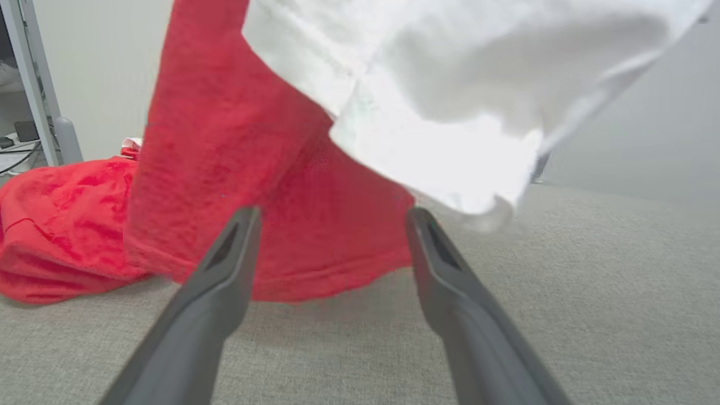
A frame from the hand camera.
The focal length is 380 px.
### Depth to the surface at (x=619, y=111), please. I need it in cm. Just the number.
70.4

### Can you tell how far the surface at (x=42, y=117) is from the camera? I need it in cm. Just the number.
86.8

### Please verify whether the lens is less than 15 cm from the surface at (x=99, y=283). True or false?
False.

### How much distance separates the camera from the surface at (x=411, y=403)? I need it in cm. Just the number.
21.4

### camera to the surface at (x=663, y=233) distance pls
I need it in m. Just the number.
0.390

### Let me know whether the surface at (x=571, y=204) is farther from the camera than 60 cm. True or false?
False.

